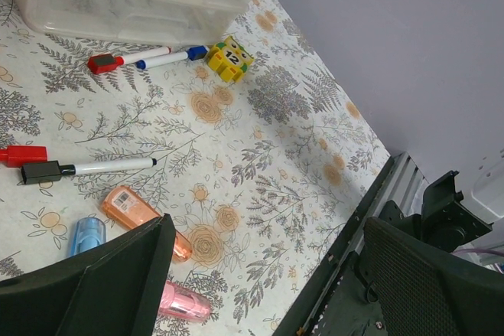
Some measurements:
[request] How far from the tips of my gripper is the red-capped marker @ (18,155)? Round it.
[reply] 20 centimeters
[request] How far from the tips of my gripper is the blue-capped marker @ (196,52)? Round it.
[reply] 33 centimeters
